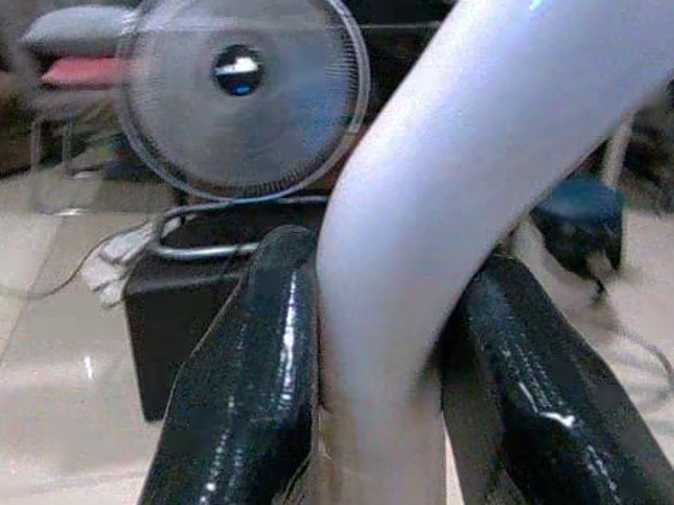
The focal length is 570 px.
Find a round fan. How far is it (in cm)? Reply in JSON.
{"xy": [245, 86], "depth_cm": 97.4}
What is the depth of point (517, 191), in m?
0.070
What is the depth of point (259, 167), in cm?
100.3
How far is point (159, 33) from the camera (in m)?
0.981
